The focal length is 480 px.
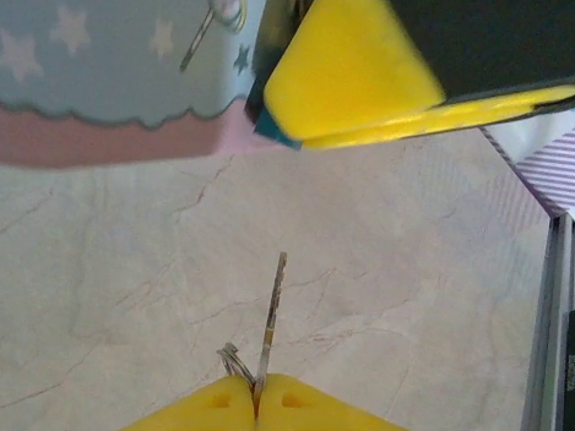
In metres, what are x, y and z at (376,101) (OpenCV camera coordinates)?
(0.019, -0.024, 0.102)

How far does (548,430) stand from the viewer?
1.106 feet

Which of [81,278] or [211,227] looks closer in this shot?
[81,278]

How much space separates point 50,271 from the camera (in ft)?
0.551

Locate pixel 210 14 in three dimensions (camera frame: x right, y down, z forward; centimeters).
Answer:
(-1.7, -4.4, 10.3)

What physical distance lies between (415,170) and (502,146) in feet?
1.017

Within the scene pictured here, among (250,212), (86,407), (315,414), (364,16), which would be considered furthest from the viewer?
(250,212)

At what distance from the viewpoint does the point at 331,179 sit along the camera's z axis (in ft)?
1.057

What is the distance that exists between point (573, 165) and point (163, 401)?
2.060 ft

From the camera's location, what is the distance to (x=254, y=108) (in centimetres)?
12.6

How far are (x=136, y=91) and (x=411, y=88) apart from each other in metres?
0.056

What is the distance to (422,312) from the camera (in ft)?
1.019

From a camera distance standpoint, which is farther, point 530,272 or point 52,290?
point 530,272

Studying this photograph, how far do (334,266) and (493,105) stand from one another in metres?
0.174

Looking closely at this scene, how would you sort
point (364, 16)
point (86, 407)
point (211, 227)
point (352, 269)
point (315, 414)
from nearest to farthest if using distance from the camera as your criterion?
point (315, 414), point (364, 16), point (86, 407), point (211, 227), point (352, 269)

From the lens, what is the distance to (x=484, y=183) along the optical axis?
50.9 centimetres

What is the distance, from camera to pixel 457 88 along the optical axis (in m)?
0.094

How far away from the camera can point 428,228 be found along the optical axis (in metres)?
0.377

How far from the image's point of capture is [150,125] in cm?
10.3

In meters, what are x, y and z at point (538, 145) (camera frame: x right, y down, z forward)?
(0.322, -0.091, 0.641)

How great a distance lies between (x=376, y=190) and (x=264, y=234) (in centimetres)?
13.1

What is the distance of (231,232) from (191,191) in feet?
0.091

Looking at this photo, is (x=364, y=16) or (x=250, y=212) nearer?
(x=364, y=16)
